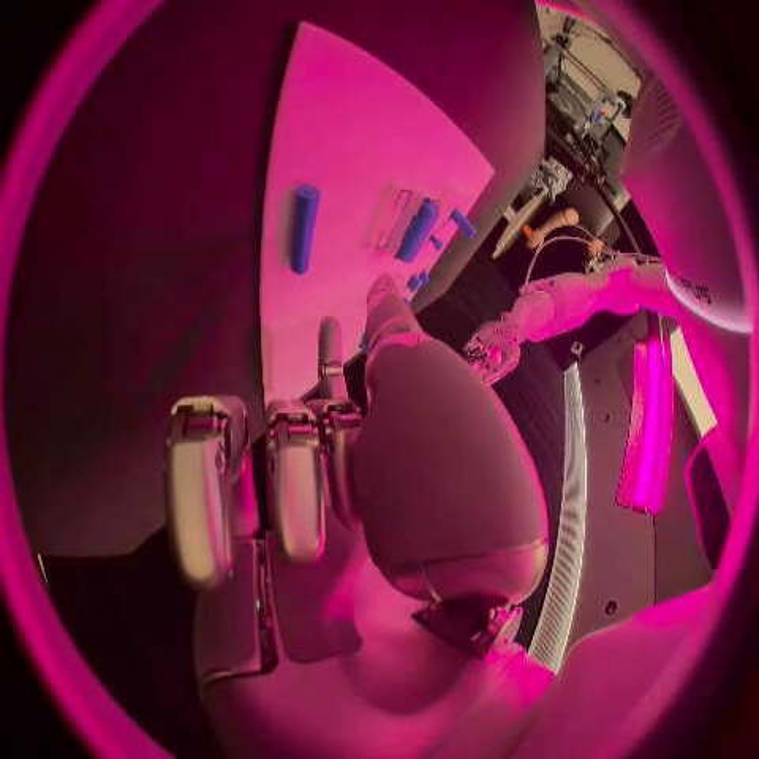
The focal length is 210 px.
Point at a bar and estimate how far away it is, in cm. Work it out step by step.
Position in the image: (302, 226)
Edges: (302, 274), (307, 186)
Apparent size = sqrt((307 - 302)^2 + (274 - 186)^2) = 88 px
Actual size: about 4.9 cm
Depth = focal length * actual size / apparent size = 210 * 4.9 / 88 = 11.7 cm
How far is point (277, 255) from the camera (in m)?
0.13
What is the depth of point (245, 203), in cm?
9.1
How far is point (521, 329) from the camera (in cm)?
39.7
